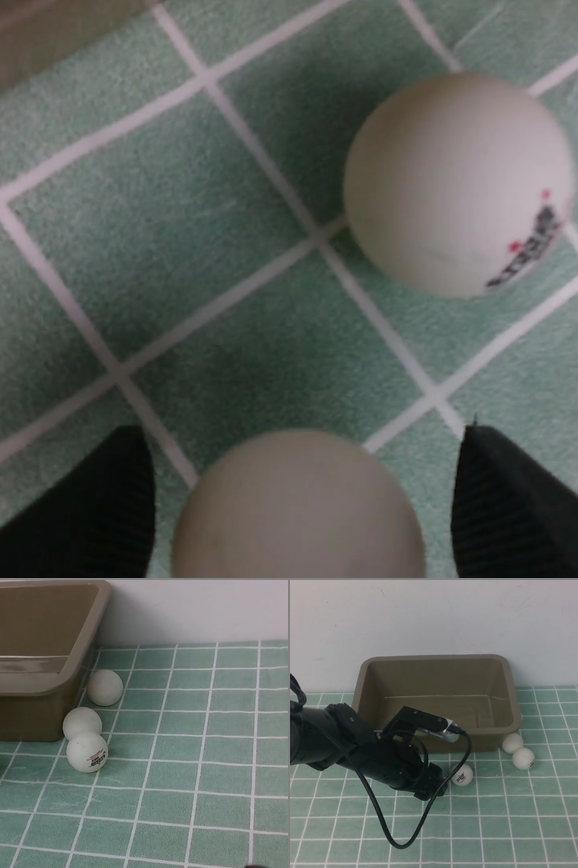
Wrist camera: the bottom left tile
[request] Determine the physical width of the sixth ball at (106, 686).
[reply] The physical width of the sixth ball at (106, 686) comes out to 4.0 centimeters.
